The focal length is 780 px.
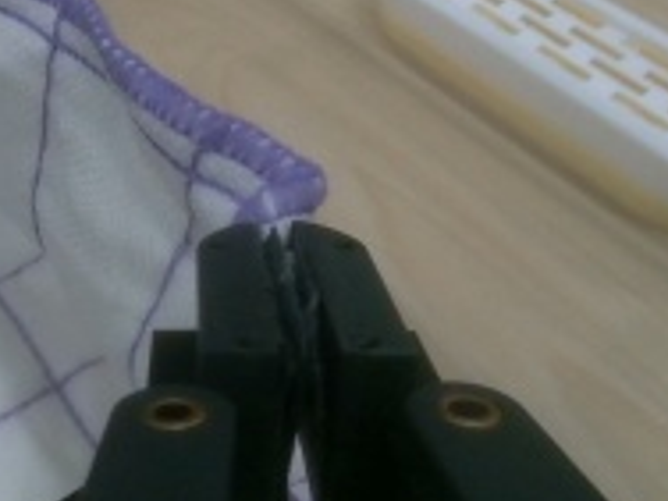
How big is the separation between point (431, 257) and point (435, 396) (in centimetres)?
17.0

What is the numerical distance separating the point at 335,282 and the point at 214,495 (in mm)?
35

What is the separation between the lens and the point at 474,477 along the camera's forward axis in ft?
0.210

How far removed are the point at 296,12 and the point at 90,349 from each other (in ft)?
0.559

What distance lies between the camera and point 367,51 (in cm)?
30.1

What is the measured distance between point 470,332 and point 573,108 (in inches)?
3.25

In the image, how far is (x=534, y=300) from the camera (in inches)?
9.36

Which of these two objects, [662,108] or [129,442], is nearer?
[129,442]

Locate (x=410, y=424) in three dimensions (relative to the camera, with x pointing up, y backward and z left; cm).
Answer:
(-1.6, -7.2, -0.6)

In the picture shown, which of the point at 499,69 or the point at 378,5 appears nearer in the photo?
the point at 499,69

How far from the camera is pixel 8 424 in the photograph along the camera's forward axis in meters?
0.195

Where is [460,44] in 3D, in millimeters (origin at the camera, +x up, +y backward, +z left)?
(72, -279, -43)

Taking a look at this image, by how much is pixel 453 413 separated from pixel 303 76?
0.231 meters

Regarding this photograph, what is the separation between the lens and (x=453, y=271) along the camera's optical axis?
241mm

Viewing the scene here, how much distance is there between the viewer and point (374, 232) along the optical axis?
24.7 centimetres

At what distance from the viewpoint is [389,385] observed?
0.077 metres

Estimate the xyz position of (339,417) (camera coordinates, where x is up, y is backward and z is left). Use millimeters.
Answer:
(-16, -77, 0)

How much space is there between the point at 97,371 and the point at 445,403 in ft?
0.506

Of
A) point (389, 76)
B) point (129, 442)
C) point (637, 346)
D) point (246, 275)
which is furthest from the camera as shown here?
point (389, 76)

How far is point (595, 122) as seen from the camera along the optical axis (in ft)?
0.835

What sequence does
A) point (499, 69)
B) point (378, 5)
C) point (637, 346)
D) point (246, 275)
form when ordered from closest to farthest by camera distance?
point (246, 275)
point (637, 346)
point (499, 69)
point (378, 5)

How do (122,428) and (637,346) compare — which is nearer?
(122,428)

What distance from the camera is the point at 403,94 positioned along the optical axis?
0.944ft
